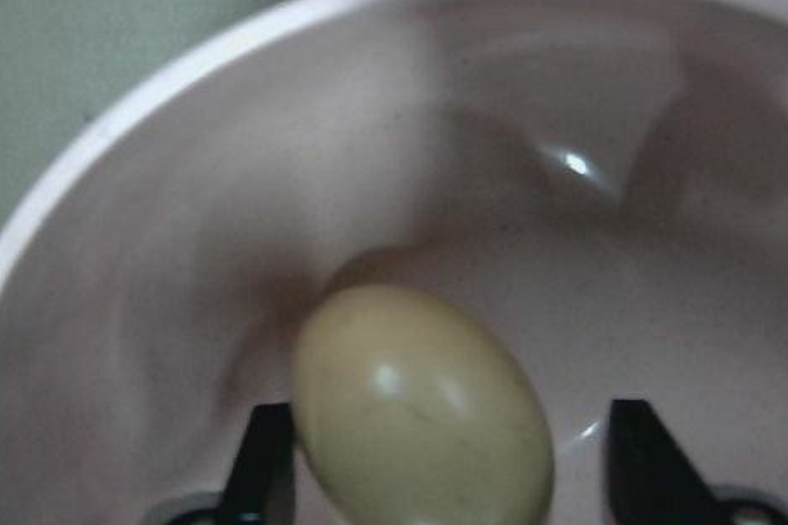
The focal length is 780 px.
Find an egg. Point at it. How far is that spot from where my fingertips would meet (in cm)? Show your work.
Where the fingertips would meet: pixel (448, 444), depth ≈ 16.0 cm
Egg: pixel (419, 417), depth ≈ 13.5 cm
Forward = object depth - fingertip depth = 13.5 - 16.0 = -2.5 cm
Right of the fingertips ≈ -0.7 cm
Down from the fingertips ≈ -1.3 cm
Total distance = √(forward² + right² + down²) = √((-2.5)² + (-0.7)² + (-1.3)²) = 2.9 cm
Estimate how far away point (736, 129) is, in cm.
13.2
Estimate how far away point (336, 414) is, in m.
0.139
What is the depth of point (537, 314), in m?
0.162
